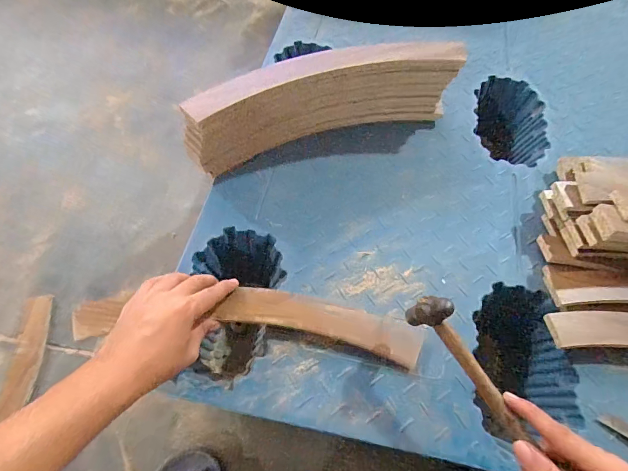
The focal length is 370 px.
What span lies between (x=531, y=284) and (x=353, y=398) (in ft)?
1.028

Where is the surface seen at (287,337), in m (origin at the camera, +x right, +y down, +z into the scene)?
(-0.035, 0.137, 0.499)

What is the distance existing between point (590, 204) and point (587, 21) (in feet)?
2.186

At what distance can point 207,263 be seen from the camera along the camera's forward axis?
0.564m

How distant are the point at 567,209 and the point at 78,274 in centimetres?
81.5

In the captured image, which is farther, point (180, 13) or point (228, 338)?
point (180, 13)

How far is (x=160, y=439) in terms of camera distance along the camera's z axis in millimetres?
560

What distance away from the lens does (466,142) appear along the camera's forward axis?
26.47 inches

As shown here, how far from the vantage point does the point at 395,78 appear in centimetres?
60.1

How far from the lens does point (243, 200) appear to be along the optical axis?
0.607m

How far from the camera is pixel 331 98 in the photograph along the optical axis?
0.607m

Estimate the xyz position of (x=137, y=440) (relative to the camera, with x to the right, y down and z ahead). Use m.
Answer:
(-0.266, 0.309, 0.560)

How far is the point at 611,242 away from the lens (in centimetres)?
49.7

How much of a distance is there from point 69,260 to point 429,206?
2.166 ft

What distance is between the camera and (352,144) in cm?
67.9

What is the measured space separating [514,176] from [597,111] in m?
0.283

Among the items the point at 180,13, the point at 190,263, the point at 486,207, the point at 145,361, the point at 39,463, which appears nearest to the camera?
the point at 39,463

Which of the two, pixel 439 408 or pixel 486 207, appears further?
pixel 486 207

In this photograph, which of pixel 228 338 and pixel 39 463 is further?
pixel 228 338

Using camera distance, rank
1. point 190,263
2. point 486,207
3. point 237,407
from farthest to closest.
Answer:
1. point 486,207
2. point 190,263
3. point 237,407

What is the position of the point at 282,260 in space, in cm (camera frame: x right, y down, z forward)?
(-4.8, 3.8, 55.9)

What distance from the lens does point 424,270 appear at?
557 mm

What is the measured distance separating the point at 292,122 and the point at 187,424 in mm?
506
